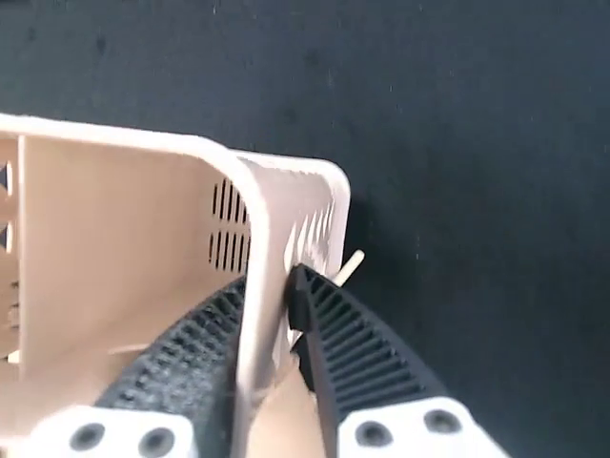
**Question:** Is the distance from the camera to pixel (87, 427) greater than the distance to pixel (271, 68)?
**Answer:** no

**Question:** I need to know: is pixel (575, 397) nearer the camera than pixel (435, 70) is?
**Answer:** yes

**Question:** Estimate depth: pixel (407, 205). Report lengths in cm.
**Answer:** The camera is 23.7 cm from pixel (407, 205).

